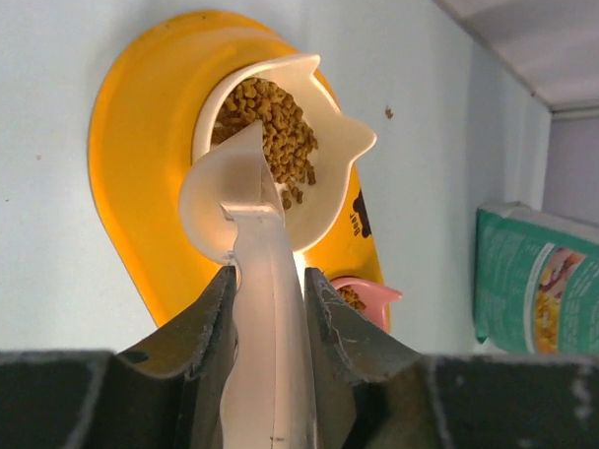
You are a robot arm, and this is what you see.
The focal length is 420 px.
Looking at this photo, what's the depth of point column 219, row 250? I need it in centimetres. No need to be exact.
~17 cm
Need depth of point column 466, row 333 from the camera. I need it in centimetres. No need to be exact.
~64 cm
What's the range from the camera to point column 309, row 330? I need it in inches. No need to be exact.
~5 in
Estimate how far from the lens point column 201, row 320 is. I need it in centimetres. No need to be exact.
~9 cm
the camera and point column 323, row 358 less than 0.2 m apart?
Yep
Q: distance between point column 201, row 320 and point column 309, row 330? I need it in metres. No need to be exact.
~0.04 m
